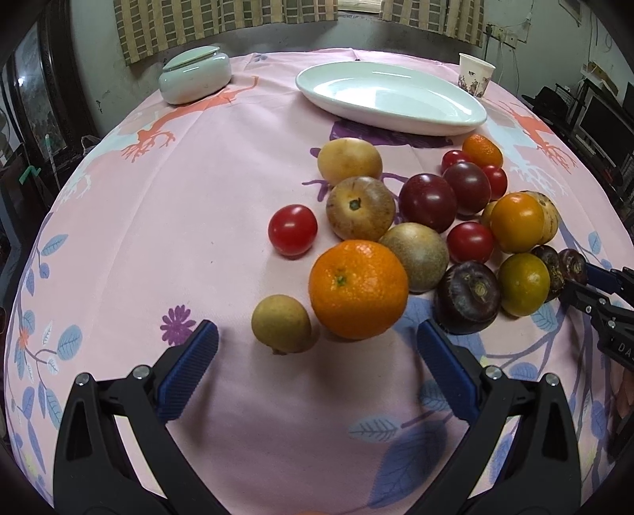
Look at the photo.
The surface at (334, 338) appears at a camera distance of 0.118 metres.
The depth gap between the surface at (321, 166) and the farther surface at (266, 81) is 0.163 metres.
Seen from the camera, the surface at (319, 267) lies at a depth of 0.105 metres.
In this image, the depth of the surface at (489, 363) is roughly 0.102 metres.
From the viewpoint of this photo, the surface at (317, 453) is 0.083 metres away.
The z-distance from the camera to the surface at (327, 407) is 0.097 metres.
The distance of the surface at (317, 453) from the surface at (489, 363) is about 0.104 metres.
